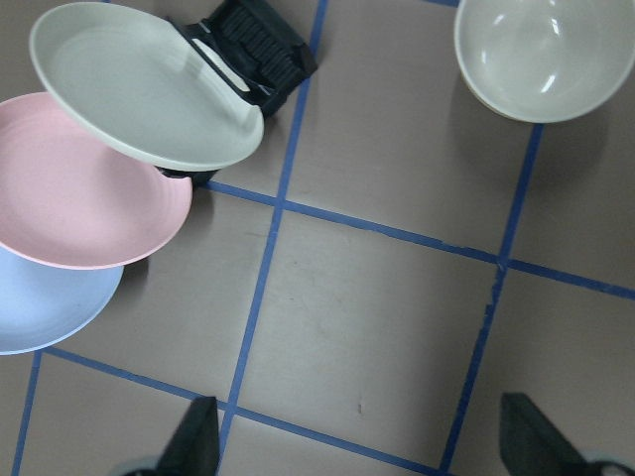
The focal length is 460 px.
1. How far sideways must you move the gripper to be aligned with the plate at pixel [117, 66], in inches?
7.7 inches left, approximately.
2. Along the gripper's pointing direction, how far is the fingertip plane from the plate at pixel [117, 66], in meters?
0.274 meters more.
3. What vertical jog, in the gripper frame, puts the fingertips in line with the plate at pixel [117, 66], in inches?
Move 7.2 inches up.
